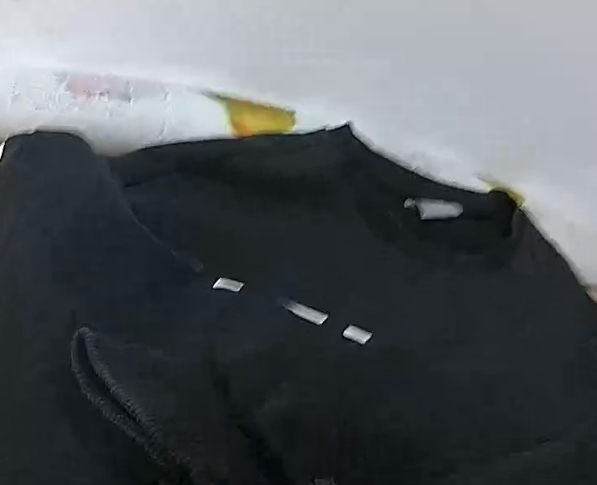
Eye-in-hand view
Prompt: Which is the more faraway one, the point at (82,231) or the point at (366,12)? Reply in plain English.
Response: In terms of distance to the camera, between the point at (82,231) and the point at (366,12) the larger belongs to the point at (366,12).

Prompt: I'd like the distance from the camera to the point at (77,262). Roughly is fine. Reply in plain English.
Response: The point at (77,262) sits 206 mm from the camera.

Prompt: What's the range from the camera to the point at (559,109)? Roughly is fine. Reply in plain English.
Response: From the viewpoint of this photo, the point at (559,109) is 423 mm away.

Prompt: Report the depth value at the point at (275,4). Roughly is fine. Reply in plain English.
Response: The range from the camera to the point at (275,4) is 330 mm.

